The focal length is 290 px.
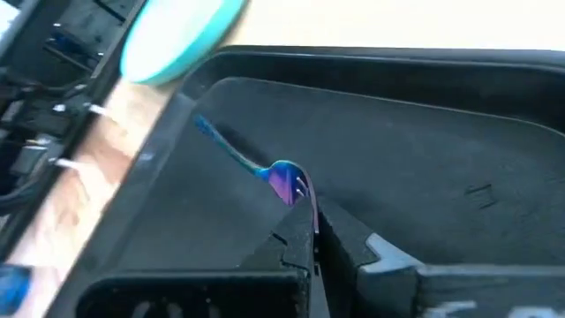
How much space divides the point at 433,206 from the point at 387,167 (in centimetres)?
3.1

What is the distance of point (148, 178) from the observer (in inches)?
11.61

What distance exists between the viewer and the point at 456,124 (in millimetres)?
145

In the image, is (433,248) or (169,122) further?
(169,122)

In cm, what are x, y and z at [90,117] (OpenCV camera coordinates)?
(-34.9, -7.4, 50.1)

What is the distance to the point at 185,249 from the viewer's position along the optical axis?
0.227 m

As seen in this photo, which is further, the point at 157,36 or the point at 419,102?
the point at 157,36

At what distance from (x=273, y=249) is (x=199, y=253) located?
0.171 m

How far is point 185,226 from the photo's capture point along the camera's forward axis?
238 mm

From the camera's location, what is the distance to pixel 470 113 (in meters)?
0.143

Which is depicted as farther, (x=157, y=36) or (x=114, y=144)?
(x=157, y=36)

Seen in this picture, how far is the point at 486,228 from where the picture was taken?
0.122 metres

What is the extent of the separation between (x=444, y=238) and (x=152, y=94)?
0.394 meters

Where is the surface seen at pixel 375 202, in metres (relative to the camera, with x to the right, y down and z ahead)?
(0.047, 0.023, 0.154)

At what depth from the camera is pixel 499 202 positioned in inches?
4.84

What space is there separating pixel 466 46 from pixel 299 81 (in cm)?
11.0

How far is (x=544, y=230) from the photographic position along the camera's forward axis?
111 mm

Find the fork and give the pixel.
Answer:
(266, 172)
